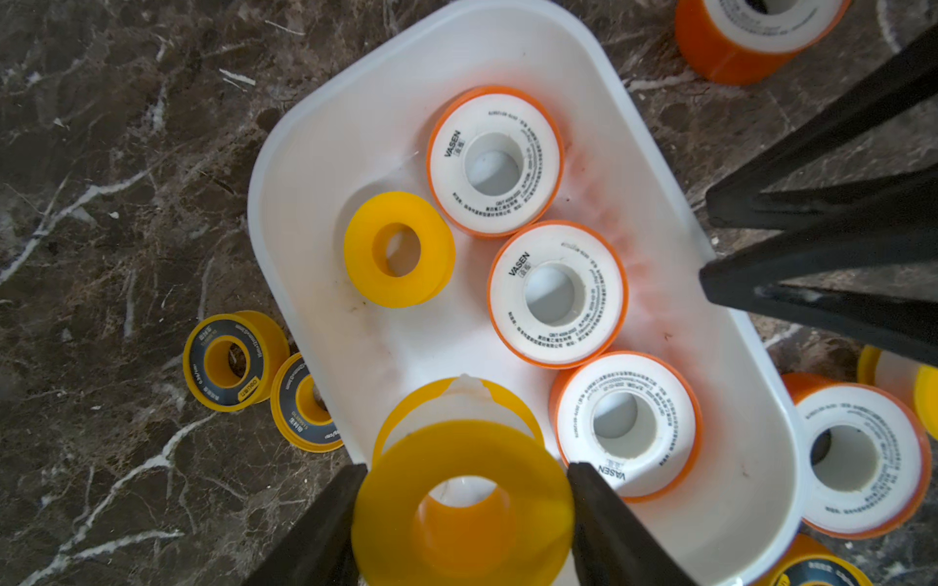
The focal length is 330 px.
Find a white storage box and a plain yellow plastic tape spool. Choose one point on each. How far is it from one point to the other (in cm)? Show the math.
White storage box: pixel (343, 149), depth ≈ 16.7 cm
Plain yellow plastic tape spool: pixel (395, 210), depth ≈ 17.3 cm
Gap across the image ≈ 3.7 cm
Depth gap = 17.3 - 16.7 = 0.6 cm
Straight-line distance = √(gap across the image² + depth gap²) = √(3.7² + 0.6²) = 3.7 cm
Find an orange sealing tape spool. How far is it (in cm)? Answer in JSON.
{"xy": [737, 37], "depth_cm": 16.5}
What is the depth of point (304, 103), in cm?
14.0
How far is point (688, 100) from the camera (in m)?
0.190
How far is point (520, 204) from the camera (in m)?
0.171
